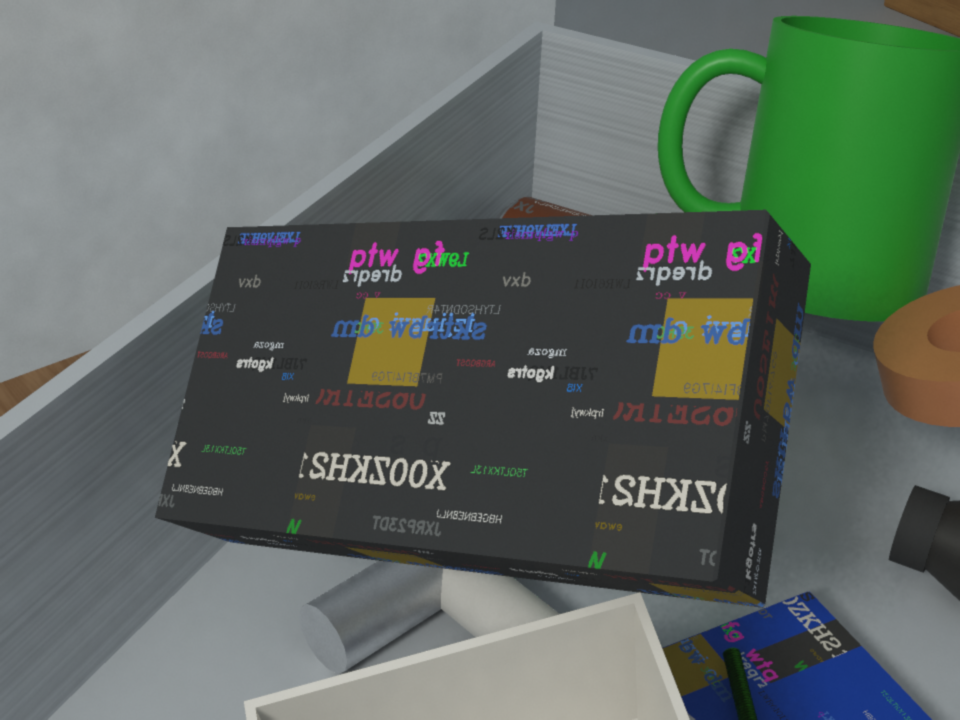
Distance from the bolt at pixel 739,684 to point 355,609? Give it in mm.
about 130mm

Depth estimate for the bolt at pixel 739,684, please. Give it in mm.
about 454mm

How far is the box at pixel 502,397 away from the mug at pixel 841,153? Give it in mm.
about 215mm

Next, the distance between point 587,685 and point 231,295. Give it in mm.
about 156mm

From the camera's viewpoint, is the box at pixel 502,397 closer in than the mug at pixel 841,153?
yep

For this image, determine the depth of point 355,609. Give it in mm.
about 481mm

Is point 587,685 farther from the camera than point 676,26, or is it the other way around?
point 676,26

How far off is point 231,326 from point 676,26? Give it in mm.
about 2550mm

